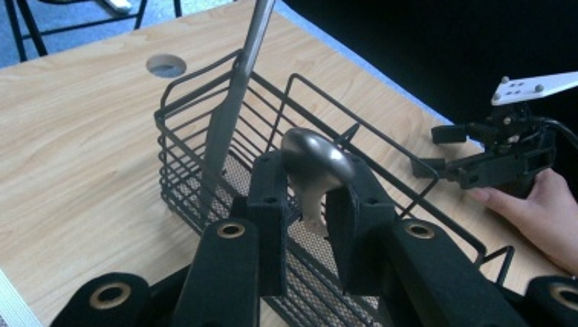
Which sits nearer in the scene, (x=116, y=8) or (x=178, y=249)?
(x=178, y=249)

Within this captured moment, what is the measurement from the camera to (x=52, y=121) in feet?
1.064

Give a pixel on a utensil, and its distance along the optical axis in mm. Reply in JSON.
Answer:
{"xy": [237, 100], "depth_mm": 244}

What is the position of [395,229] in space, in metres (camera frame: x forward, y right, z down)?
(0.073, 0.023, 0.015)

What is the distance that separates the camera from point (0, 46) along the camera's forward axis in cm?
118.4

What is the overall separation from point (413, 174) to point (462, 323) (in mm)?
382

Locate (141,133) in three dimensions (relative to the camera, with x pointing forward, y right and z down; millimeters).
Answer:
(343, -155, -31)

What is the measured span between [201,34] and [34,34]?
2.038ft

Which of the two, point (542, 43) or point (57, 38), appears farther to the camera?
point (57, 38)

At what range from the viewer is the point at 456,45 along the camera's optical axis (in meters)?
1.147

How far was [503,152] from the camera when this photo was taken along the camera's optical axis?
1.139ft

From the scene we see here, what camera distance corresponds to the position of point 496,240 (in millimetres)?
372

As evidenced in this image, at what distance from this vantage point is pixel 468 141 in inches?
19.12

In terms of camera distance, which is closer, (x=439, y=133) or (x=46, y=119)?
(x=46, y=119)

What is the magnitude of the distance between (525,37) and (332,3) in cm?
69.0

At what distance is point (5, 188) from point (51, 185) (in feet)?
0.111

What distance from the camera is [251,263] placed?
0.061 metres

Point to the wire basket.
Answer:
(301, 271)

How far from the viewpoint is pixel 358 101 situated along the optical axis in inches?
18.75

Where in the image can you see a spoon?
(315, 168)
